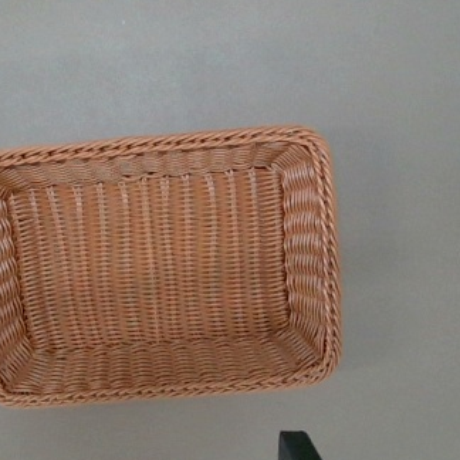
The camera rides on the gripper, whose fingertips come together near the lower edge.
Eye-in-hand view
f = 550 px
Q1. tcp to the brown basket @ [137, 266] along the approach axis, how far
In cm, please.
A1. 39.3 centimeters.

